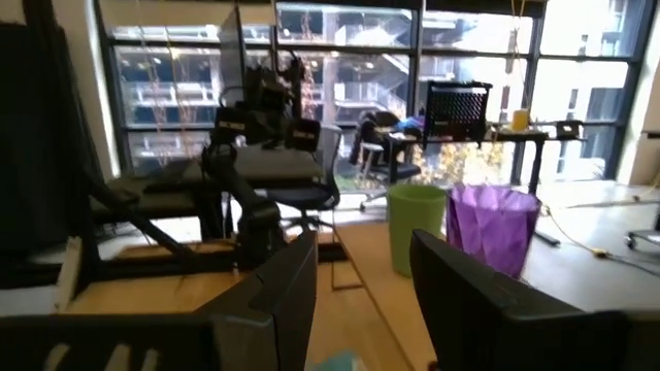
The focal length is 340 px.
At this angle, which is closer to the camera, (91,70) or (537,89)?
(91,70)

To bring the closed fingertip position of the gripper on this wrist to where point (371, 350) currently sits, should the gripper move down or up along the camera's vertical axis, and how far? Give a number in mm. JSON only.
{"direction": "down", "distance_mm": 252}

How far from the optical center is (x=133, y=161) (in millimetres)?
3707

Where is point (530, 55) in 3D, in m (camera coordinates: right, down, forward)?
(2.572, -1.734, 4.401)

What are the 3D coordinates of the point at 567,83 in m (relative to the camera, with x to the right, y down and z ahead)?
(3.145, -1.388, 4.514)

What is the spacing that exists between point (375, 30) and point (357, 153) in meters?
1.529

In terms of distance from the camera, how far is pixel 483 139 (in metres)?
2.723

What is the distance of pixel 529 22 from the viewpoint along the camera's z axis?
4.317m

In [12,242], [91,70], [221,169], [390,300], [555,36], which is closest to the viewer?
[390,300]

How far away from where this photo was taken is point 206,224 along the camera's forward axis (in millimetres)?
1109

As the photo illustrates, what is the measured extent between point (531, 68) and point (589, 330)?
5.305m

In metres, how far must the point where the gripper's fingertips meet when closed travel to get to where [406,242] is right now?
0.380

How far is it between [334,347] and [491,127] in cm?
276.0

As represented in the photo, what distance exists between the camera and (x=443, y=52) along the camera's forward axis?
4.215 m

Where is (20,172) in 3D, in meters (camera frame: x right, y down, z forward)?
(-1.963, -0.083, 2.057)

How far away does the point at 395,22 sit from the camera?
404.2cm

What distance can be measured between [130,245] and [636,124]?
232.86 inches

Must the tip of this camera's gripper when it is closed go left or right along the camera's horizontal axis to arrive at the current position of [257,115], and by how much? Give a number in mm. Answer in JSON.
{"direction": "left", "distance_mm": 150}

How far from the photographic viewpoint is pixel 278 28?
3826 mm

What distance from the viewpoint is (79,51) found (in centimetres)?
316.4

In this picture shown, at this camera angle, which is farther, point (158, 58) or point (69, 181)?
point (158, 58)

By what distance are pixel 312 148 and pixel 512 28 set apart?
4742mm

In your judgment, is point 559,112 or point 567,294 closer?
point 567,294

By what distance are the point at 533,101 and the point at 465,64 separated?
1099mm

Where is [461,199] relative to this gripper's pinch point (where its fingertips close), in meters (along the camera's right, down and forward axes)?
(0.121, -0.004, 0.244)

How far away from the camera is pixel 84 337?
0.036m

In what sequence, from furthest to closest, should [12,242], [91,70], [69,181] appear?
1. [91,70]
2. [12,242]
3. [69,181]
